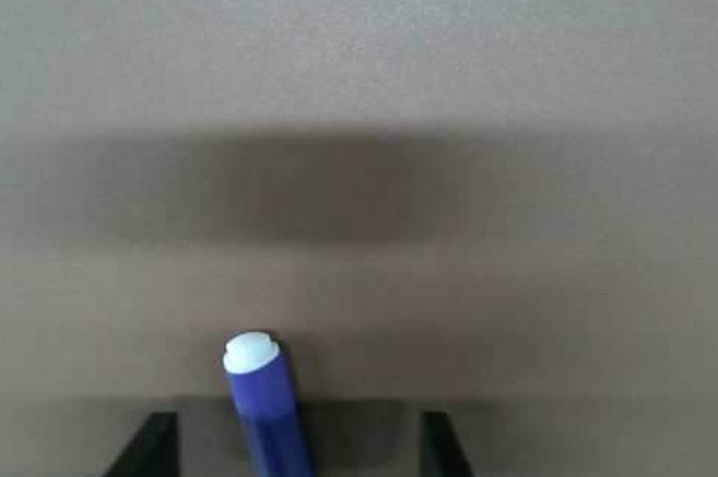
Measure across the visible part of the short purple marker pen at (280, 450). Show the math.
Real size ≈ 1.4 cm
Endpoints: (253, 459), (305, 444)
Size in the image = sqrt((305 - 253)^2 + (459 - 444)^2) = 54 px
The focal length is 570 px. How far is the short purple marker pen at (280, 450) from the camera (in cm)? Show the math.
Depth = focal length * real size / size in the image = 570 * 1.4 / 54 = 14.8 cm
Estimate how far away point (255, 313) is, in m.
0.15
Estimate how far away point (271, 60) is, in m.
0.13
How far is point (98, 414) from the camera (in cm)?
15.7
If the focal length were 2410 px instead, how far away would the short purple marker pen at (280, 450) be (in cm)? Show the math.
Depth = focal length * real size / size in the image = 2410 * 1.4 / 54 = 62.5 cm
